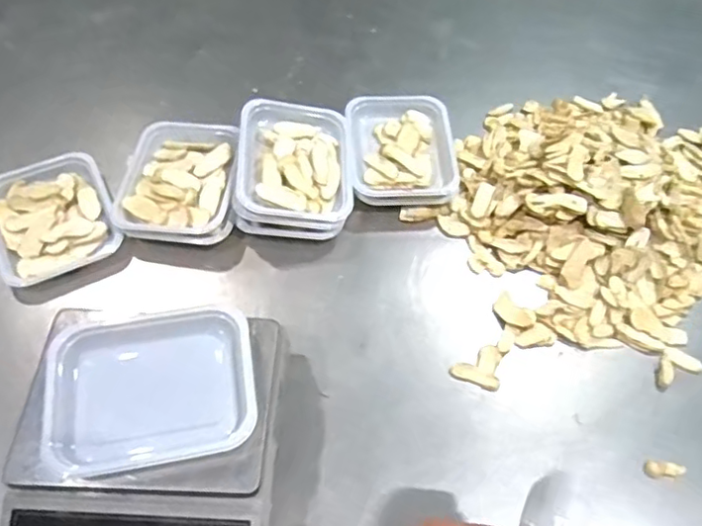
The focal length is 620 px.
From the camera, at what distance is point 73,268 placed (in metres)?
0.635

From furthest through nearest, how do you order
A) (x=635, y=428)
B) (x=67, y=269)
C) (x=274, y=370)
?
1. (x=67, y=269)
2. (x=635, y=428)
3. (x=274, y=370)

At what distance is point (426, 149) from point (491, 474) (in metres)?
0.352

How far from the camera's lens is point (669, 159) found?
2.216 ft

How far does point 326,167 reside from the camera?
25.92 inches

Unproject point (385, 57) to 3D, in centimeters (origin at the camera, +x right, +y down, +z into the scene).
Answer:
(4.7, -27.6, 82.5)

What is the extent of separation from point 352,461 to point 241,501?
0.126 m

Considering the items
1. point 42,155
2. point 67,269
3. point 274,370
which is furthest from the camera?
point 42,155

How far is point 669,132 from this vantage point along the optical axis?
2.520 ft

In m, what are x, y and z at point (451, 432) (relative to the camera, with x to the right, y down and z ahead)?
(0.092, 0.156, 0.562)

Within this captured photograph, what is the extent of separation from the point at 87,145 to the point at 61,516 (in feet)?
1.390

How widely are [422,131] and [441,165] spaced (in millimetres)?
51

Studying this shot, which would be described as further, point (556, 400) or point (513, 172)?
point (513, 172)

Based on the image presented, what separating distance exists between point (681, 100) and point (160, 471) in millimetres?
762

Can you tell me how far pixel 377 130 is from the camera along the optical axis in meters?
0.698

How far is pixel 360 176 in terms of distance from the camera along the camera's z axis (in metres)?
0.670

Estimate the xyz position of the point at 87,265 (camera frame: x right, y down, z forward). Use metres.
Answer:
(-0.266, 0.003, 0.638)

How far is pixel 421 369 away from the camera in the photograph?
0.588 metres

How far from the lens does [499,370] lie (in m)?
0.592

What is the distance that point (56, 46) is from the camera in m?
0.774

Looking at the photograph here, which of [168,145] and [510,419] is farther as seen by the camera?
[168,145]

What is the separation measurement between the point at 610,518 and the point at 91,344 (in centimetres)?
45.8

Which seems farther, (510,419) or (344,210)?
(344,210)
